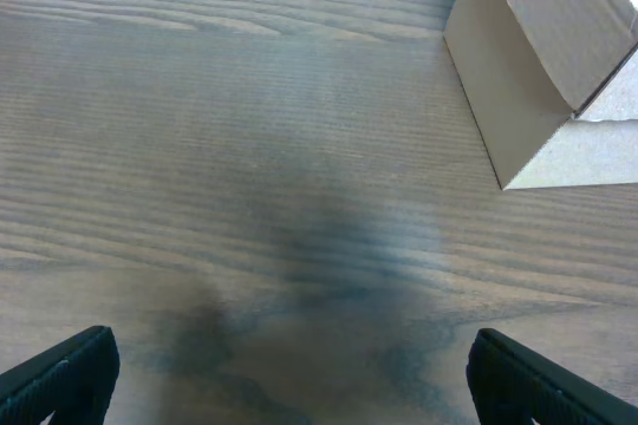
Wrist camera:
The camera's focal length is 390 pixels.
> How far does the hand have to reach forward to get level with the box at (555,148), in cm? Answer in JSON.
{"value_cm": 10.4}
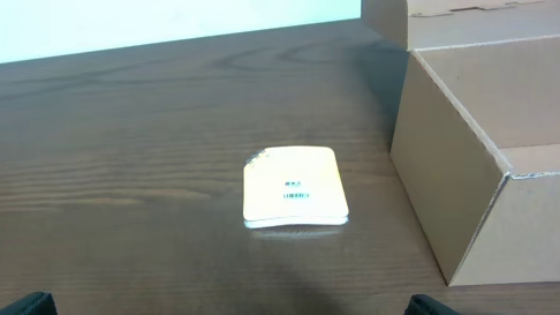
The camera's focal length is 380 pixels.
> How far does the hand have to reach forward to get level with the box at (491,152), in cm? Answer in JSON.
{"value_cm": 9.7}
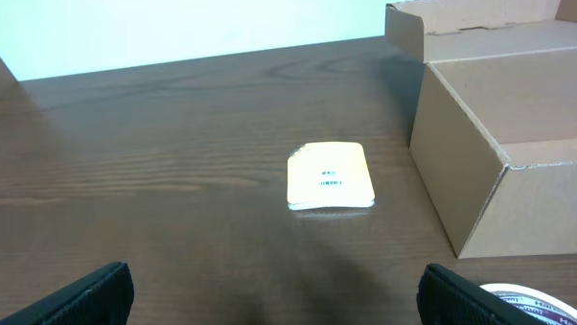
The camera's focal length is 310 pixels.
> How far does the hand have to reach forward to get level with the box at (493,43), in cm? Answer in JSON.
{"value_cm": 25.5}
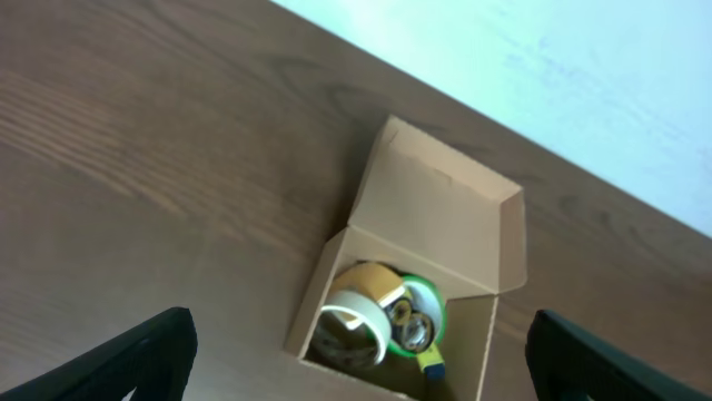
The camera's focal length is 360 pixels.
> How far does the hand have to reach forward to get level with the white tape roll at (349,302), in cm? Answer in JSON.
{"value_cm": 21.1}
